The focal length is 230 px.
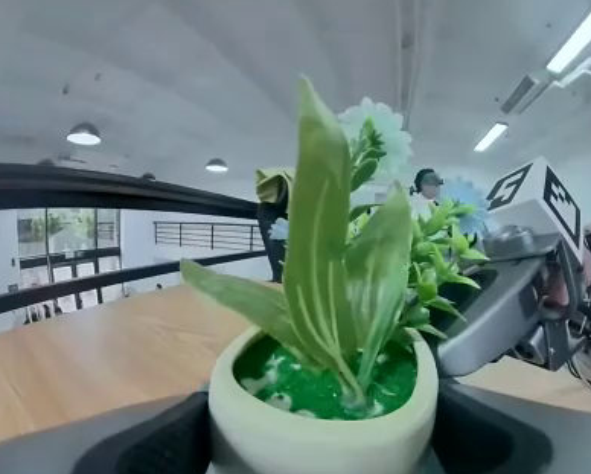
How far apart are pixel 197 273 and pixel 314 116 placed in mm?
75

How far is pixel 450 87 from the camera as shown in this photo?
9.983 ft

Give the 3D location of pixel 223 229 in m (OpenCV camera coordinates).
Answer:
(-2.019, -0.244, 6.427)

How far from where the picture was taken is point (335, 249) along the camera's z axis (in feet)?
0.25

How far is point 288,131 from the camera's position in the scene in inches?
225.23

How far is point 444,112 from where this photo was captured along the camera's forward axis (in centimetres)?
376.3

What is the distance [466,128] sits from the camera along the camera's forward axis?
13.223ft

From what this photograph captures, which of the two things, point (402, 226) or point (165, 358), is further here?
point (165, 358)

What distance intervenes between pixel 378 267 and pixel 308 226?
0.104ft

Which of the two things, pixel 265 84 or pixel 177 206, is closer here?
pixel 177 206

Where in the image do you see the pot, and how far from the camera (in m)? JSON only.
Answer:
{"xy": [317, 450], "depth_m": 0.046}

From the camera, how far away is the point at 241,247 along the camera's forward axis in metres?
6.40

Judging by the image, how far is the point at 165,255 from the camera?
6.95 m

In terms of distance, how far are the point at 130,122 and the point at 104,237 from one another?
314.0 centimetres

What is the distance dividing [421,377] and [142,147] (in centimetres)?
735.3

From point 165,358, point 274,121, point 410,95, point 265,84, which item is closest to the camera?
point 165,358

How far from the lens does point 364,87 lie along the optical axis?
149.80 inches

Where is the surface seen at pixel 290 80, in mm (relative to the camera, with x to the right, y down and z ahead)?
(-135, -2805, 3861)
